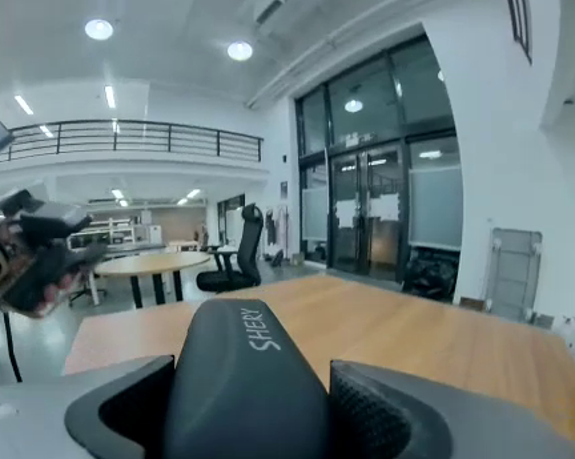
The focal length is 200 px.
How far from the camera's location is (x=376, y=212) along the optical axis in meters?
3.495

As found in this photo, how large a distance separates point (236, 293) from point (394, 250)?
10.529 feet

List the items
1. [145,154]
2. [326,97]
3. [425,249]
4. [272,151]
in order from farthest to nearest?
[272,151], [326,97], [145,154], [425,249]

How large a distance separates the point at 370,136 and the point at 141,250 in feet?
13.592

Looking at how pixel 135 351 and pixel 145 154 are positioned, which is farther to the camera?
pixel 145 154

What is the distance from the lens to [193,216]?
583.0 centimetres

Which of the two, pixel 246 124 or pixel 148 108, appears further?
pixel 246 124

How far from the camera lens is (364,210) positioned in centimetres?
367.1

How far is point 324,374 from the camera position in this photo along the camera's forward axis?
0.270 m

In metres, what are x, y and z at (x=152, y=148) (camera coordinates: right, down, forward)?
(-2.854, -1.895, 3.742)

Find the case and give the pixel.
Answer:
[245, 354]

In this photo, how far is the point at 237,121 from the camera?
16.370 feet

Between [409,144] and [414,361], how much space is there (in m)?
3.644

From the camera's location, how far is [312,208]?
4.687 metres

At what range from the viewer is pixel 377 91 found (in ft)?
11.137

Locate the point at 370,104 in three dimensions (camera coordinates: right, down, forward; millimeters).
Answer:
(1591, -2353, 3523)

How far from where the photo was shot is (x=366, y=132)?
3.633 metres

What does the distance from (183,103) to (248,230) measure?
446.1 centimetres
